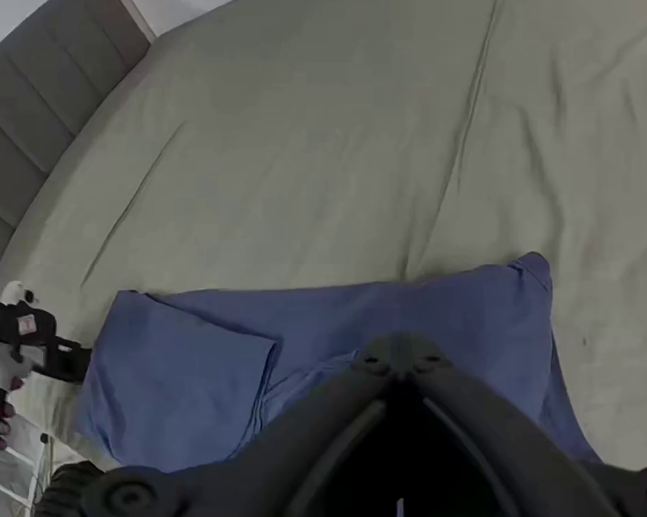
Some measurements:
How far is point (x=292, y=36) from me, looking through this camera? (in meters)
0.658

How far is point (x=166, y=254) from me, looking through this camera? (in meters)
0.467

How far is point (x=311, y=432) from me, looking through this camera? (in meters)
0.075

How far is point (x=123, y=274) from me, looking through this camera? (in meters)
0.491

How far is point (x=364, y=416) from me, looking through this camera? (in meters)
0.081

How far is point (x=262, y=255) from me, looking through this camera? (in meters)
0.396

